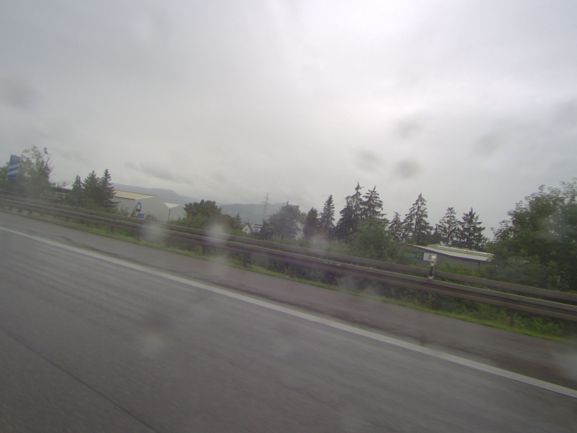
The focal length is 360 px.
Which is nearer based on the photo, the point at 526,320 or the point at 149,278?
the point at 149,278

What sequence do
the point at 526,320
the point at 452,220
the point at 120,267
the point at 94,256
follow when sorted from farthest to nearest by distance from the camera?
the point at 452,220 → the point at 526,320 → the point at 94,256 → the point at 120,267

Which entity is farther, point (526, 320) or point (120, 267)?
point (526, 320)

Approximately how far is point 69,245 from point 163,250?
2.90 meters

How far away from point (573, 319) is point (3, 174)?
3142 cm

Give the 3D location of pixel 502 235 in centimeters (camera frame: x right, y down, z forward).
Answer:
(1000, 85, 1620)

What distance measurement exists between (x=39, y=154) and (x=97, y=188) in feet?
154

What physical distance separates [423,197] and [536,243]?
6203cm

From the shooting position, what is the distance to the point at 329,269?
33.1 feet

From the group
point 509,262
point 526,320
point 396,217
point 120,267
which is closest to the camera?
point 120,267

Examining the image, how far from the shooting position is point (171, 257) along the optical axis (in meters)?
11.6

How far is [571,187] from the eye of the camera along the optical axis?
13.4 meters

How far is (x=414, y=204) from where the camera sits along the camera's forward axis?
7154 cm

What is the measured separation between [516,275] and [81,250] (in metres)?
15.5

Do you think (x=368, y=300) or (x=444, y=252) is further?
(x=444, y=252)

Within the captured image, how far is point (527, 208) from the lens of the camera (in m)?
13.9

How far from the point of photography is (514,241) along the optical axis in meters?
13.8

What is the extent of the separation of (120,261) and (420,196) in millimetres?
70182

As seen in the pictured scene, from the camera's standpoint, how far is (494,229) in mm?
16458

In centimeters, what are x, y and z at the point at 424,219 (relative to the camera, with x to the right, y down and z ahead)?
(2825, 55, 7243)

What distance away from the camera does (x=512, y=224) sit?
51.4 ft

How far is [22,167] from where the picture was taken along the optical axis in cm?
2583

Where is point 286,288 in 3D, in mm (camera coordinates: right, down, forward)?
(-38, 1700, 8730)
